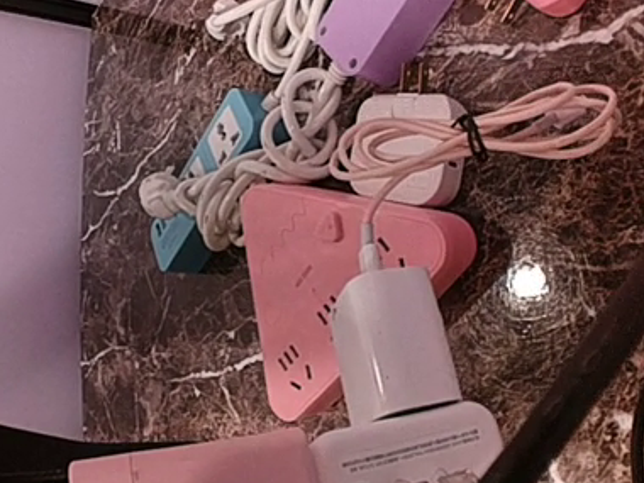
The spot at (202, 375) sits forty-five centimetres from the camera.
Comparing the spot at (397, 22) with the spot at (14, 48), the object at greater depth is the spot at (14, 48).
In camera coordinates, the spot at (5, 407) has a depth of sixty-three centimetres.
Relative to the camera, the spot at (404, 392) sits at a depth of sixteen centimetres.
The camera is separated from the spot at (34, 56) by seventy-six centimetres.
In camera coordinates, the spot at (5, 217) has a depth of sixty-eight centimetres.
